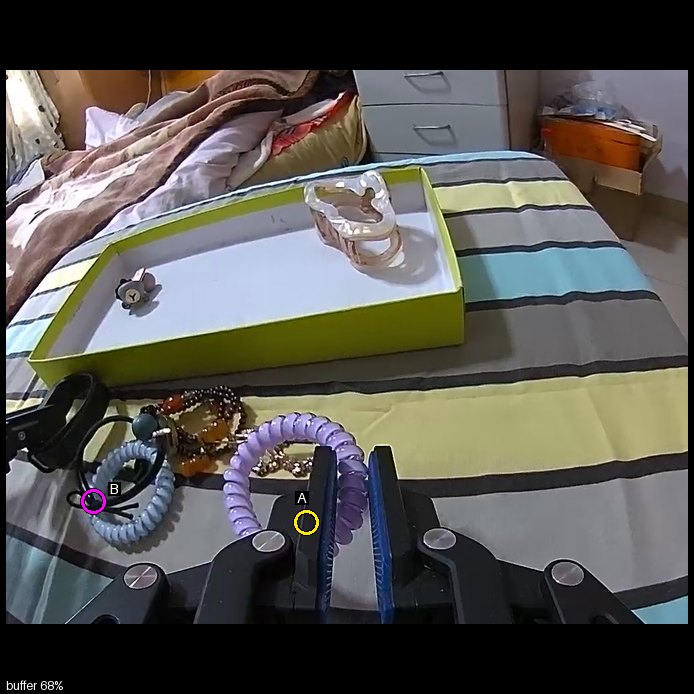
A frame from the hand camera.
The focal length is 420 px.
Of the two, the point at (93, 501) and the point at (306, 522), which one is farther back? The point at (93, 501) is further away.
